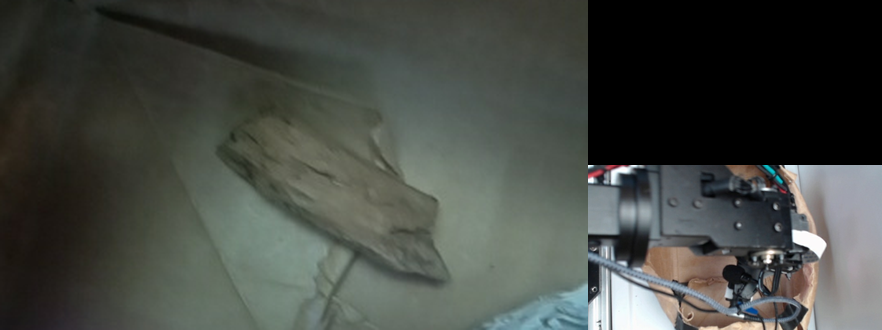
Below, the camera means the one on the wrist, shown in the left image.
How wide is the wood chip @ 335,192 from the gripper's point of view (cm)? I'd estimate 2.1 cm.
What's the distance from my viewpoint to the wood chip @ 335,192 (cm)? 14.7 cm, roughly.
